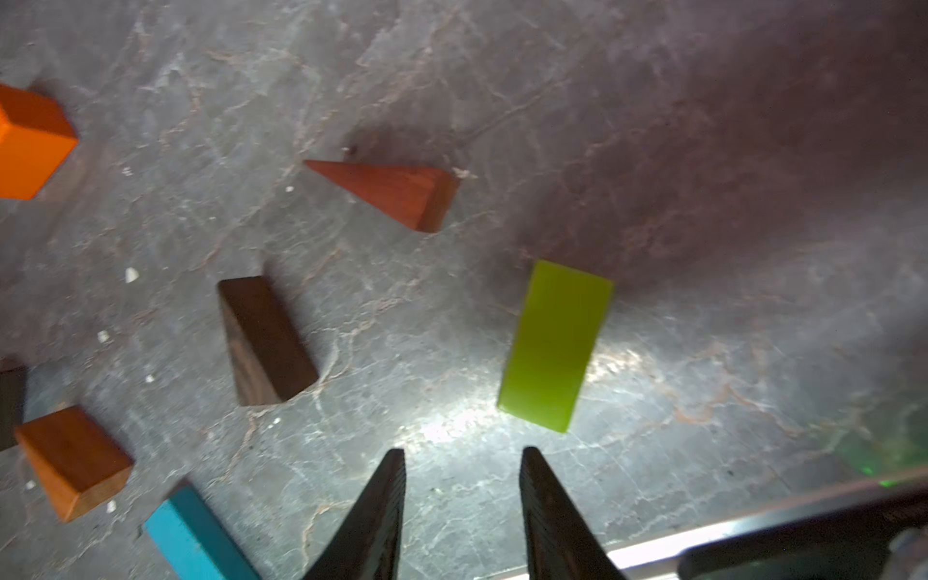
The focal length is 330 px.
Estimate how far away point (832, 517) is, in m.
0.137
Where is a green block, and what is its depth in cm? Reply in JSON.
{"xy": [568, 297], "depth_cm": 12.6}
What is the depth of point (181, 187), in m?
0.191
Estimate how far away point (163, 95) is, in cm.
18.8
